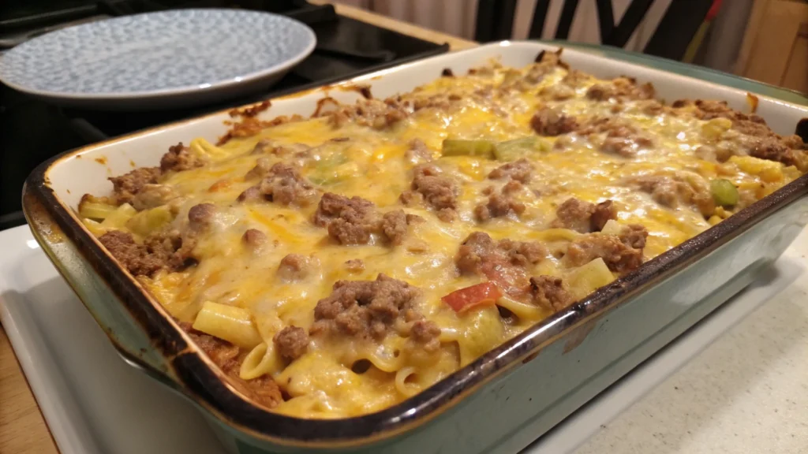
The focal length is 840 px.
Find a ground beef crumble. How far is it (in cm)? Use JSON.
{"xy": [372, 311], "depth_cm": 37.5}
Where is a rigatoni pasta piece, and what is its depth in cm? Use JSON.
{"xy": [228, 324], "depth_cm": 38.6}
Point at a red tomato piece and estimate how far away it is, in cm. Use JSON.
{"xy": [473, 296], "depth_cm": 38.3}
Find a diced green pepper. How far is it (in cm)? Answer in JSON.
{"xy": [468, 148], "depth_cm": 54.5}
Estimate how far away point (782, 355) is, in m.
0.469
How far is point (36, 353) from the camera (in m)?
0.431
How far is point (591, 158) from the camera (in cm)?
54.0
